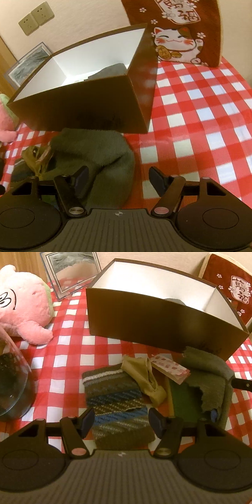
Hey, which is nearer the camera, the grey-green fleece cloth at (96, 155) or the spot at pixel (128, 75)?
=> Between the grey-green fleece cloth at (96, 155) and the spot at pixel (128, 75), the one that comes first in depth is the spot at pixel (128, 75).
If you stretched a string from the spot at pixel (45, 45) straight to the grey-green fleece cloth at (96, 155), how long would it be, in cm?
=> Measured point to point, the spot at pixel (45, 45) and the grey-green fleece cloth at (96, 155) are 57 cm apart.
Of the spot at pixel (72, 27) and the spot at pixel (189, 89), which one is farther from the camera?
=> Out of the spot at pixel (189, 89) and the spot at pixel (72, 27), the one further from the camera is the spot at pixel (72, 27).
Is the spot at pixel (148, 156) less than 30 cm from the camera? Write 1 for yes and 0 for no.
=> 1
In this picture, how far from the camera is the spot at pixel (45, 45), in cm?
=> The camera sees the spot at pixel (45, 45) at a depth of 48 cm.
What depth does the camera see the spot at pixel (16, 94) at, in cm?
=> Along the camera's viewing axis, the spot at pixel (16, 94) is 31 cm out.
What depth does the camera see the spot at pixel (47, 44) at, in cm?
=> As far as I can tell, the spot at pixel (47, 44) is 50 cm from the camera.
